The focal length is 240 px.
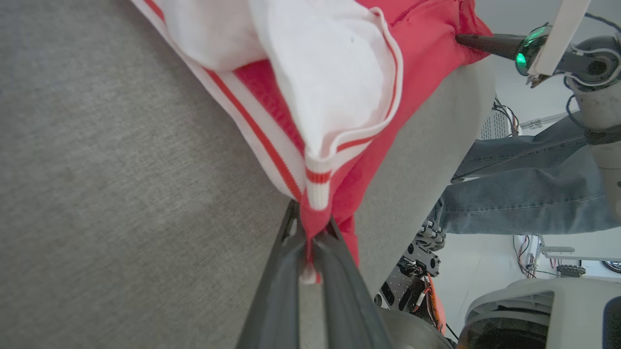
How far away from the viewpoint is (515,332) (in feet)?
0.860

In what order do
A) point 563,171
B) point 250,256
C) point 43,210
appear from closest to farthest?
point 43,210
point 250,256
point 563,171

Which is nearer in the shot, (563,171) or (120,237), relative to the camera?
(120,237)

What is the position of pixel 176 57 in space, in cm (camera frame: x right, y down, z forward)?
(-6.5, -5.2, 11.6)

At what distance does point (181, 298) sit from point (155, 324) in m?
0.014

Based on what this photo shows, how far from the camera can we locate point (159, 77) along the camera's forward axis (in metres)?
0.111

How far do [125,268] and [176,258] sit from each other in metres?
0.019

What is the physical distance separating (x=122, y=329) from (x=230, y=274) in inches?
1.91

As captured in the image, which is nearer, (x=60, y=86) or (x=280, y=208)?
(x=60, y=86)

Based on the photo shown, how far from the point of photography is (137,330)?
10.0 centimetres

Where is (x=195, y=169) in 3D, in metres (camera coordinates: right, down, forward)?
(-0.055, 0.003, 0.115)

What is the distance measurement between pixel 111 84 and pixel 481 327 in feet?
1.451

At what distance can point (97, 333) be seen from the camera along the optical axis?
0.301 feet

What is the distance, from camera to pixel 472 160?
104.2 centimetres

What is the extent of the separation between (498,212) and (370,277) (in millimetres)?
757

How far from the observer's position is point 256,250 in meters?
0.131

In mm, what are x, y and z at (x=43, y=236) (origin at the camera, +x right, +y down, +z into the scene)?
(-101, 28, 85)

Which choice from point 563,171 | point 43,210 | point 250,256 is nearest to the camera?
point 43,210

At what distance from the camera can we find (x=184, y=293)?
0.363 feet

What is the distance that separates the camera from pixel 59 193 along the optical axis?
89 millimetres

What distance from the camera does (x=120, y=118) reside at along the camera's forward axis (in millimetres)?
102

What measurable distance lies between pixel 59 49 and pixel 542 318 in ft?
1.478

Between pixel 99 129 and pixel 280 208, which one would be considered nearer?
pixel 99 129
